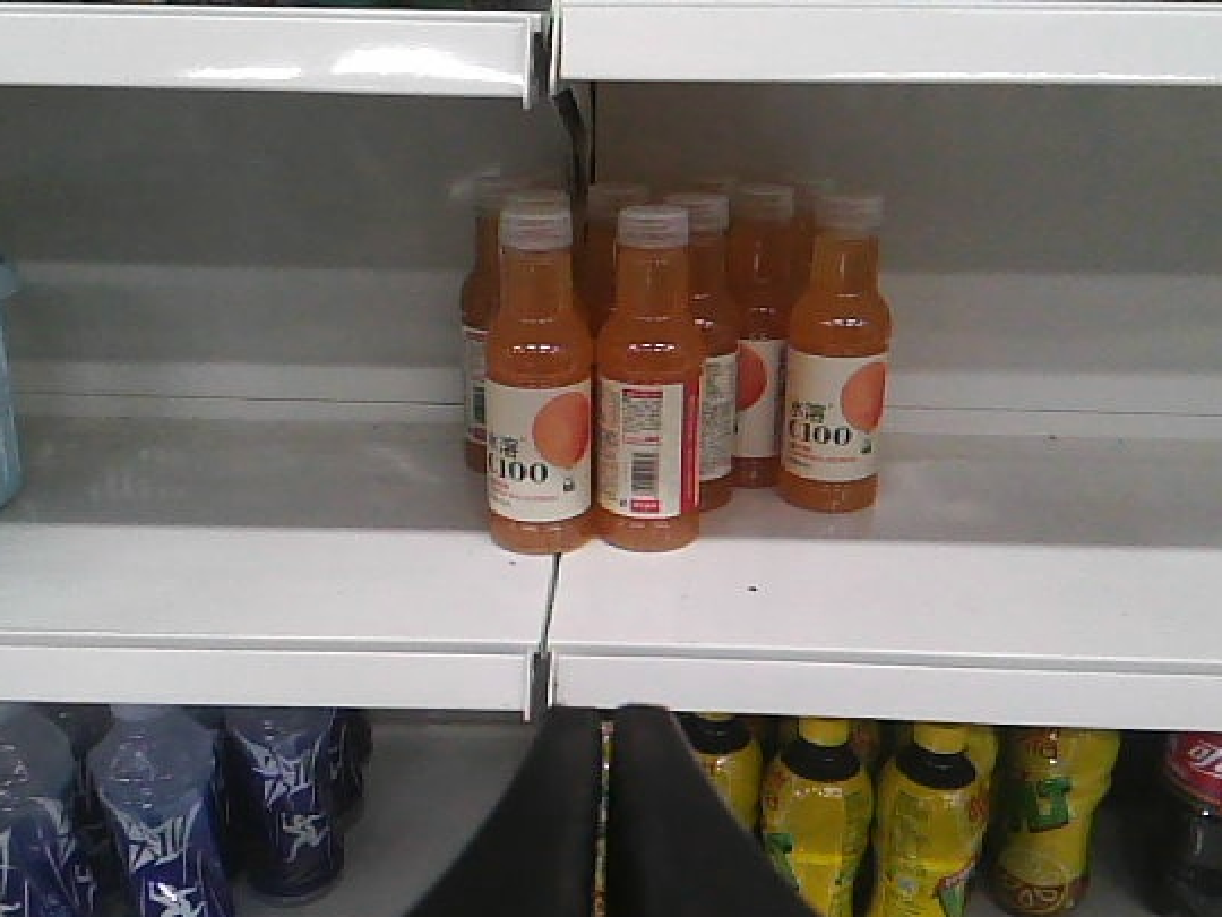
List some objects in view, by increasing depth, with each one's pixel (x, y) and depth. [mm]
1. orange juice bottle: [539, 352]; 620 mm
2. orange juice bottle: [650, 354]; 624 mm
3. orange juice bottle: [596, 268]; 645 mm
4. orange juice bottle: [713, 309]; 665 mm
5. orange juice bottle: [840, 329]; 683 mm
6. orange juice bottle: [761, 223]; 705 mm
7. orange juice bottle: [806, 191]; 722 mm
8. orange juice bottle: [478, 295]; 738 mm
9. dark blue bottle: [279, 768]; 765 mm

